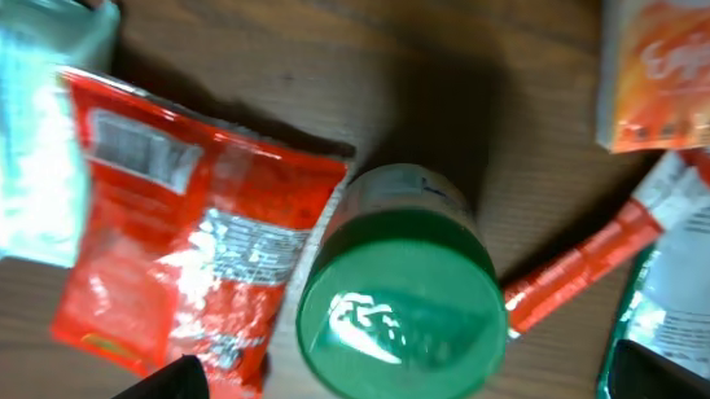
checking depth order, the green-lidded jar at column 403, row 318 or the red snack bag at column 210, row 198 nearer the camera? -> the green-lidded jar
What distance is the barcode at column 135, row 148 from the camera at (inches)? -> 6.5 in
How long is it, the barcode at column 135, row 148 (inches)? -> 1.6 in
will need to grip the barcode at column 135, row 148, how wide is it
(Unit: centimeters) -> 2.0 cm
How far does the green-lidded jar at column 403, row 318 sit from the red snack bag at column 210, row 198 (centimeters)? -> 9.8 cm
